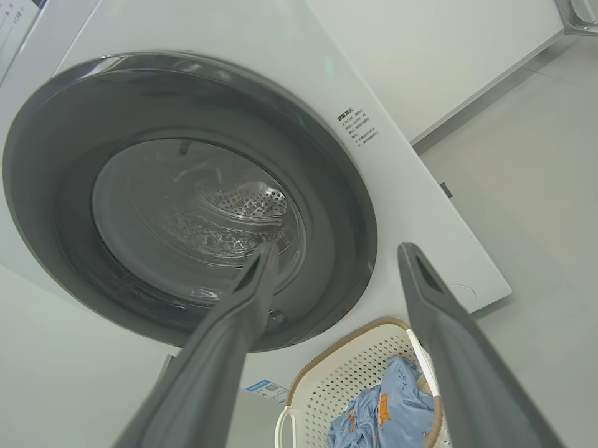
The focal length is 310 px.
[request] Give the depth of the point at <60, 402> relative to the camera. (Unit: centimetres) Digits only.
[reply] 100
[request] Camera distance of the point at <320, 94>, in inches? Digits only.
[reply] 14
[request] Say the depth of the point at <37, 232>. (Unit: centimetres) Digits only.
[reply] 44
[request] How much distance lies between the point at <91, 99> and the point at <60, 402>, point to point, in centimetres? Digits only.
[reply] 115
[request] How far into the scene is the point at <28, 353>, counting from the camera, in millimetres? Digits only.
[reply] 999
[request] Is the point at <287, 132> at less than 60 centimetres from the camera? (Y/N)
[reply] Y
